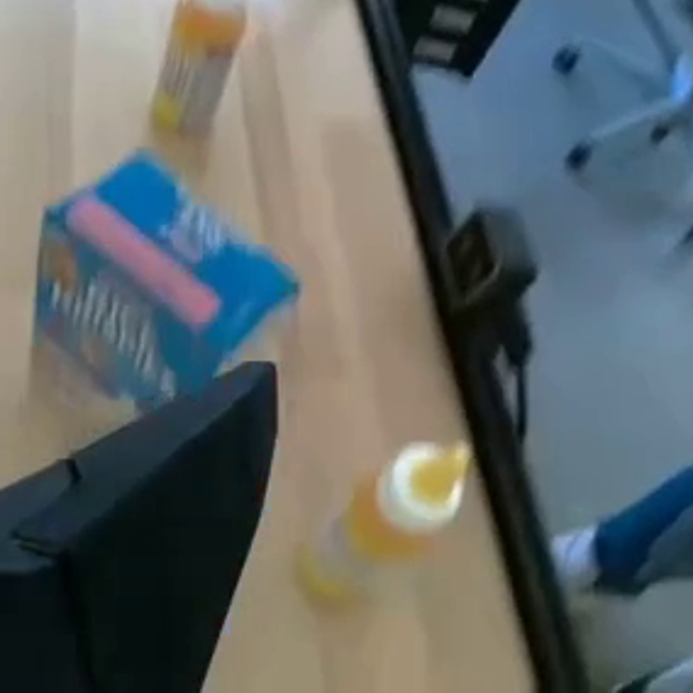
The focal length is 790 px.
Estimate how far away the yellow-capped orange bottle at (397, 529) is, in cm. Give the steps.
Real size ≈ 3.1 cm
Endpoints: (357, 489), (421, 553)
Size in pixels = √((421 - 357)² + (553 - 489)²) = 91 px
Distance = focal length · real size / size in pixels = 790 · 3.1 / 91 = 26.9 cm
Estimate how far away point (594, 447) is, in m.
1.52
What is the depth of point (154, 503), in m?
0.07
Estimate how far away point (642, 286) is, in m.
1.87
